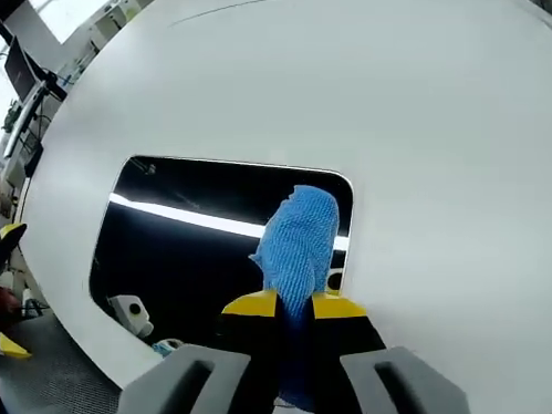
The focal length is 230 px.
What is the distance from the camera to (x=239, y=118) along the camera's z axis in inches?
7.34

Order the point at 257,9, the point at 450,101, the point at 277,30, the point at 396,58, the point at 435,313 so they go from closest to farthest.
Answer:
the point at 435,313 < the point at 450,101 < the point at 396,58 < the point at 277,30 < the point at 257,9

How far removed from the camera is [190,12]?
0.335 meters

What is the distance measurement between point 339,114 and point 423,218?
0.099m

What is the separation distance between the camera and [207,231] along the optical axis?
0.509ft

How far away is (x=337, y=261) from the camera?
0.129 m

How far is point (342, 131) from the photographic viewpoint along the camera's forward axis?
0.160 meters

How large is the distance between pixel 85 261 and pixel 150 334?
0.122m

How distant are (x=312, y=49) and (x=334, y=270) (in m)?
0.213

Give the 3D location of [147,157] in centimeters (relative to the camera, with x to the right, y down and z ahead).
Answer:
(-12.4, -4.5, 19.7)

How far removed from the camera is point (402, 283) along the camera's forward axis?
0.391 ft

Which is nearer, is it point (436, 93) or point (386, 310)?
point (386, 310)

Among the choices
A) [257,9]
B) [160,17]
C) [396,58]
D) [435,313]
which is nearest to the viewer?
[435,313]

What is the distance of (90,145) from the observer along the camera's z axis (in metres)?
0.251

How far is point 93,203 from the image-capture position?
206 millimetres

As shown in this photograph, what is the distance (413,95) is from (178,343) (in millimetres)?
266

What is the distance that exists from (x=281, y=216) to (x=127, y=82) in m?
0.358

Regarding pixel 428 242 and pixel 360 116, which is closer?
pixel 428 242

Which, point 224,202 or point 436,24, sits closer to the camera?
point 224,202

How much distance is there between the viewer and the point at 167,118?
0.697ft

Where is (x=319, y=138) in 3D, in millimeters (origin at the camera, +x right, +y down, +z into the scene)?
(31, -49, 162)

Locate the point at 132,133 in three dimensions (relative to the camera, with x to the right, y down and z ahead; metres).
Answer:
(-0.168, -0.082, 0.224)

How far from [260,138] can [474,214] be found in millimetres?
170
